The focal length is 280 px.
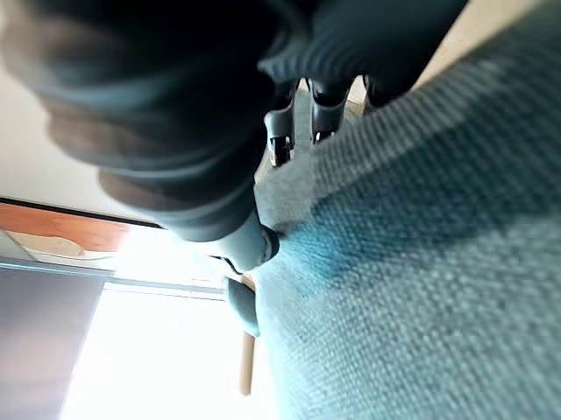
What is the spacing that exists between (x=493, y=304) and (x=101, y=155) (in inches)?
3.85

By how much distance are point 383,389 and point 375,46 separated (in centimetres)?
9.8

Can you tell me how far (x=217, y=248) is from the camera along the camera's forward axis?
93mm

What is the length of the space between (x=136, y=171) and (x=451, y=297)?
88 mm

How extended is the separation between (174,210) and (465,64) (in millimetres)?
81

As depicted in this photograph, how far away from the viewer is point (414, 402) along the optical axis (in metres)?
0.076

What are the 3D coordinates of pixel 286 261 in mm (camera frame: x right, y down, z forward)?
(9, 18, 136)

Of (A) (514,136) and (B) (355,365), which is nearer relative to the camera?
(A) (514,136)

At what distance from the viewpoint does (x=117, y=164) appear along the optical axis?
6.2 cm

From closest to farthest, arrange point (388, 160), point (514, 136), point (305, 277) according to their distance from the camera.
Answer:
point (514, 136) → point (388, 160) → point (305, 277)

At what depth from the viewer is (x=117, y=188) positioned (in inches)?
2.71

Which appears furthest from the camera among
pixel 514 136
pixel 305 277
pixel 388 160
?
pixel 305 277

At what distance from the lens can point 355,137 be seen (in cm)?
9.9

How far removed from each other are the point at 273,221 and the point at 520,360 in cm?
10.4

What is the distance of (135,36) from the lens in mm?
41

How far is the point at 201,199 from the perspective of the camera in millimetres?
70

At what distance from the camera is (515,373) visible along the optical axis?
0.205 feet

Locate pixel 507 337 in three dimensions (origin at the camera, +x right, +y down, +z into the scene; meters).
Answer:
(0.056, 0.027, 0.065)

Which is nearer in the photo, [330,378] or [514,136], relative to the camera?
[514,136]

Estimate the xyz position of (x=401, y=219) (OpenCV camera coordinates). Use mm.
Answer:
(42, -2, 88)

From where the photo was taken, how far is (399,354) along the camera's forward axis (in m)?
0.087

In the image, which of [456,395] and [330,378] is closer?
[456,395]

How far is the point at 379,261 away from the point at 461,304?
0.085ft
